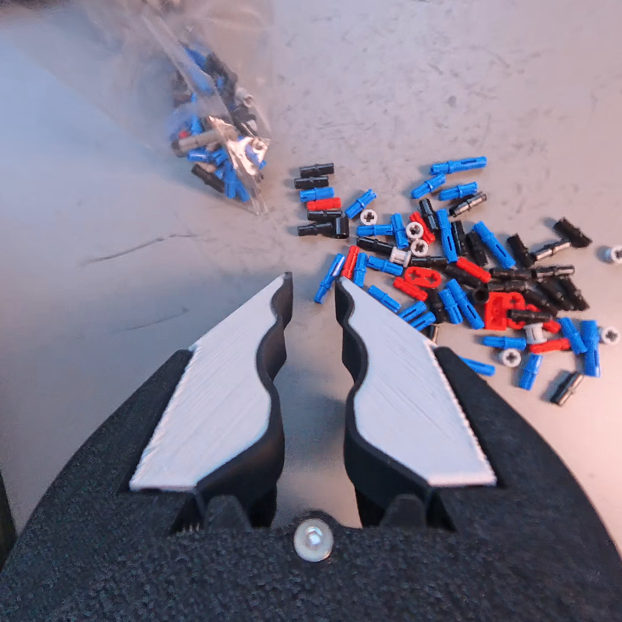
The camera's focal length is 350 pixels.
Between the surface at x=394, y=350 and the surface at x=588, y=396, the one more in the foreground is the surface at x=394, y=350.
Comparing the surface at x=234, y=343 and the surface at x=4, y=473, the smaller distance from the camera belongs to the surface at x=234, y=343.
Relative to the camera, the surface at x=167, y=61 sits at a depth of eighteen centimetres.
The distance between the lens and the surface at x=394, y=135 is seventeen centimetres.
